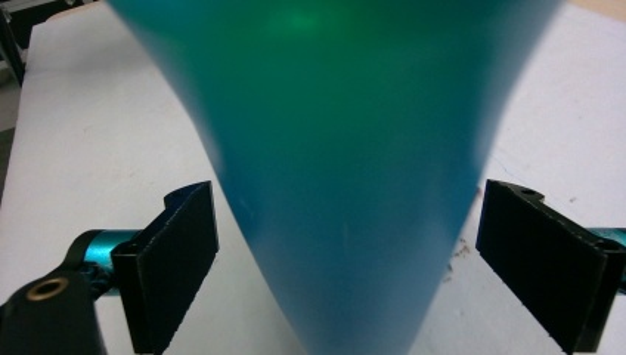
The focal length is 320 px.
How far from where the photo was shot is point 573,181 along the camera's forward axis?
7.32 inches

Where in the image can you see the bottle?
(340, 111)

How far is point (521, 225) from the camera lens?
0.081m

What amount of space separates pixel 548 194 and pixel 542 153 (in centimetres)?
3.3

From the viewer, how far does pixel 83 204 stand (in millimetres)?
215

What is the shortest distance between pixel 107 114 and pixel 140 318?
10.50 inches

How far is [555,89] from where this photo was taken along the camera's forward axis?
23.5cm

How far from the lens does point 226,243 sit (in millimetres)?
185

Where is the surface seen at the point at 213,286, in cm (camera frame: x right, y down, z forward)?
(-5.3, 5.8, 17.0)

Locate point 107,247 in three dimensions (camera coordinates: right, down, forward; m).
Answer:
(-0.045, 0.015, 0.070)

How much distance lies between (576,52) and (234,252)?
0.306 metres

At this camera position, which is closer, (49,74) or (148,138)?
(148,138)

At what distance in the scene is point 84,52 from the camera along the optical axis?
0.350 metres

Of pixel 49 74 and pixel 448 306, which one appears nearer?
pixel 448 306

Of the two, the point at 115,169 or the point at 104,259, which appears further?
the point at 115,169

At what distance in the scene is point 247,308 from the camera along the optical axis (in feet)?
0.527

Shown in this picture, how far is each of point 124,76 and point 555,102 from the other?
1.208 ft

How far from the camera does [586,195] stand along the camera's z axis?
0.179m
